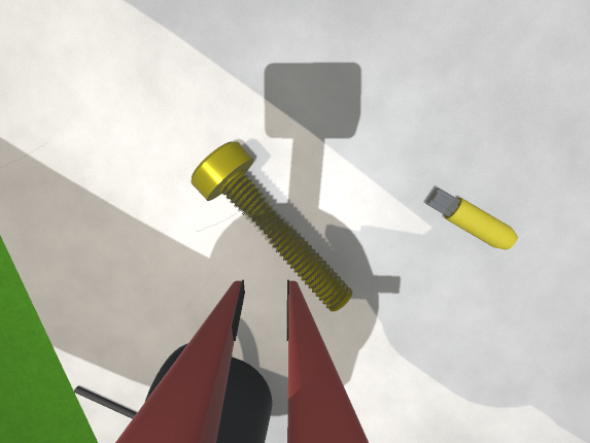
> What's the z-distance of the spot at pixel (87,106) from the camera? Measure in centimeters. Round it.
21 cm
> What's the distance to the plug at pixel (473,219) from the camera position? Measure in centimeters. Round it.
19 cm
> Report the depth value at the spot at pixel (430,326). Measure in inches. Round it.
8 in
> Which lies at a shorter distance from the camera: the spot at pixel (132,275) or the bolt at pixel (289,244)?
The bolt at pixel (289,244)
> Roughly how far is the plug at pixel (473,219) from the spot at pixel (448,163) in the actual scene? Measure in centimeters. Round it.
4 cm
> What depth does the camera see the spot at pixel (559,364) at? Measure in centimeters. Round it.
21 cm
